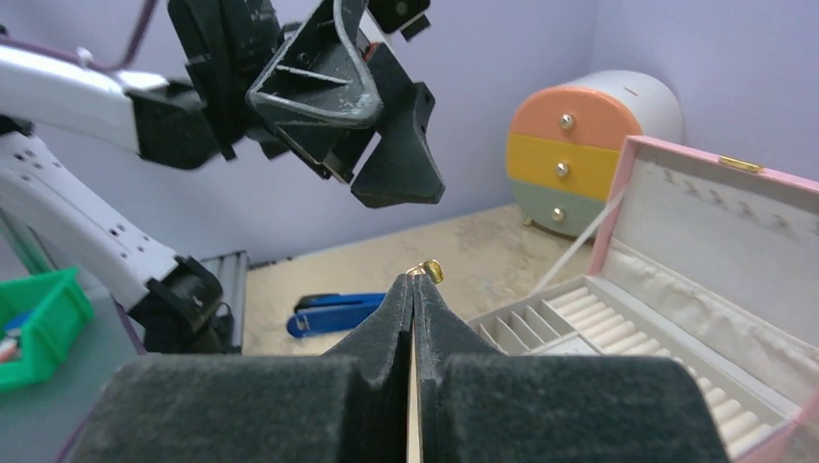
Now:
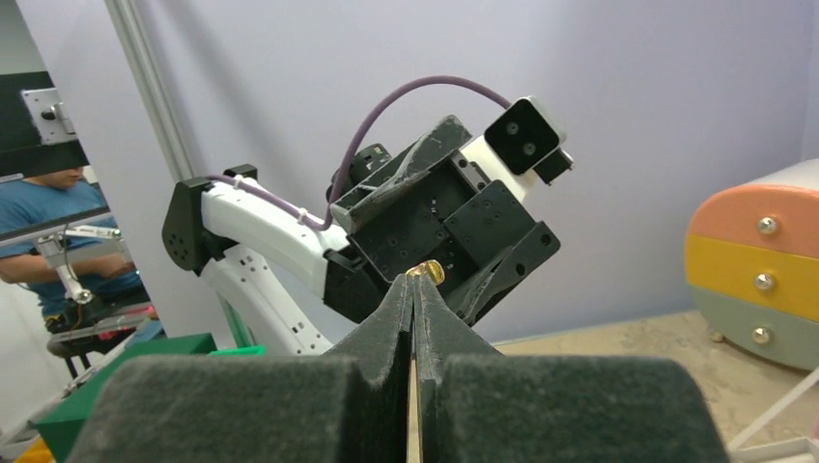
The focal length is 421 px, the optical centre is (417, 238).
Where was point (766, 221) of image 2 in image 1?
[566, 117]
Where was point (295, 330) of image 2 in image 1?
[114, 233]
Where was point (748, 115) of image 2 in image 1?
[556, 31]
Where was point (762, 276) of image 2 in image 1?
[561, 165]
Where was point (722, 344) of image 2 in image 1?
[531, 227]
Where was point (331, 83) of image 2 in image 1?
out of view
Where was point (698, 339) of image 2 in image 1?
[514, 225]
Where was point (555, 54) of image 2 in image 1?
out of view
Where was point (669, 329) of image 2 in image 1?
[493, 219]
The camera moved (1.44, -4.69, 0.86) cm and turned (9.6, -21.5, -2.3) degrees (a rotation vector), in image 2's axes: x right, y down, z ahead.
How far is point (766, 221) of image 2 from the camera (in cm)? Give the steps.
Same point in image 1: (566, 117)
Lens distortion: small
With the camera's turn undone = (566, 117) rotated by (-9.6, 21.5, 2.3) degrees = (777, 182)
Shift in y = 182 − 221 = -39 px
Pixels from centre = 182 − 238 = -56 px
Depth = (focal length × move down − pixels from centre × move ahead) ÷ shift = (421 × (-4.69) − (-56) × 0.86) ÷ (-39) = (-1974.49 − (-48.16)) ÷ (-39) = -1926.33 ÷ (-39) = 49.4 cm
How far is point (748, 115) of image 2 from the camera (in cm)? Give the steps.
Same point in image 1: (556, 31)
Lens distortion: small
With the camera's turn undone = (556, 31) rotated by (-9.6, 21.5, 2.3) degrees = (756, 88)
Shift in y = 88 − 115 = -27 px
Pixels from centre = 88 − 238 = -150 px
Depth = (focal length × move down − pixels from centre × move ahead) ÷ shift = (421 × (-4.69) − (-150) × 0.86) ÷ (-27) = (-1974.49 − (-129)) ÷ (-27) = -1845.49 ÷ (-27) = 68.4 cm
